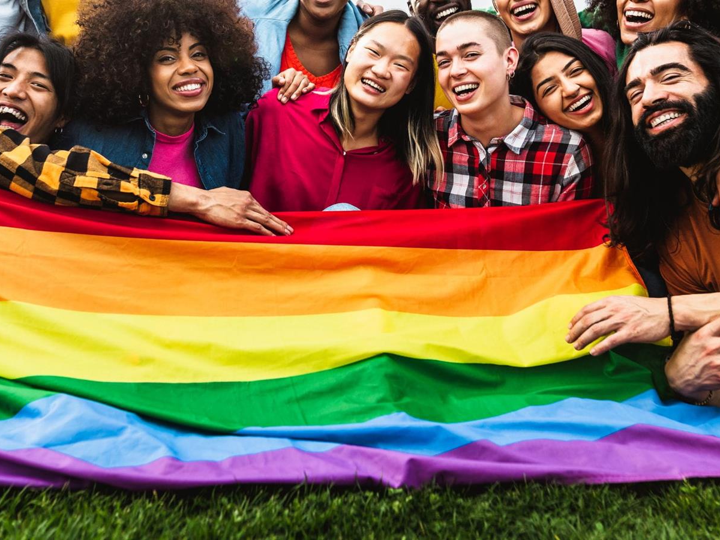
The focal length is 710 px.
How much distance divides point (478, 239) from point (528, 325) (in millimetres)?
606

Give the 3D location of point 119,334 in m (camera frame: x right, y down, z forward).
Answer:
(-1.10, 0.29, 3.24)

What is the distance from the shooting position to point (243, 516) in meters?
2.32

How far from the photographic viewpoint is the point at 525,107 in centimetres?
444

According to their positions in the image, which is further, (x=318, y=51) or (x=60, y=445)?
(x=318, y=51)

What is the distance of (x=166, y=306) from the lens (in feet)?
11.3

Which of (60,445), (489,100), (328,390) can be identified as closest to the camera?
(60,445)

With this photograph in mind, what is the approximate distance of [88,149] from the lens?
12.2 feet

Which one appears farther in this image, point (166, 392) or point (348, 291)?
point (348, 291)

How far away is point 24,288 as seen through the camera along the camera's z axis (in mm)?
3318

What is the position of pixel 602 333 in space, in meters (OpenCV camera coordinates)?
(1.08, 0.28, 3.22)

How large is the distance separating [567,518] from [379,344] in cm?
110

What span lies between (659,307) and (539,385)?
2.10 feet

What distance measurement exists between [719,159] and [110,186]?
295 centimetres

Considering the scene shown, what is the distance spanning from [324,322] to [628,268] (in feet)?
5.52

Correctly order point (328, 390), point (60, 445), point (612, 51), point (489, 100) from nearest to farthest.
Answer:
point (60, 445) < point (328, 390) < point (489, 100) < point (612, 51)

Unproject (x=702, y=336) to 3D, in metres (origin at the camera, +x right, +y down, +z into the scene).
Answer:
(1.51, 0.30, 3.19)

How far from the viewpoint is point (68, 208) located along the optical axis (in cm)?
359

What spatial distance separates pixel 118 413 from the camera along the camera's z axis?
9.34ft

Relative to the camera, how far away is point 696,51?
3630 mm

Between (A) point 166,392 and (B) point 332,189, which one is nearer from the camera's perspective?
(A) point 166,392

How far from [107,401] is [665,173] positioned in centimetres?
298

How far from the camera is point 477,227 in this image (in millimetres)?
3953
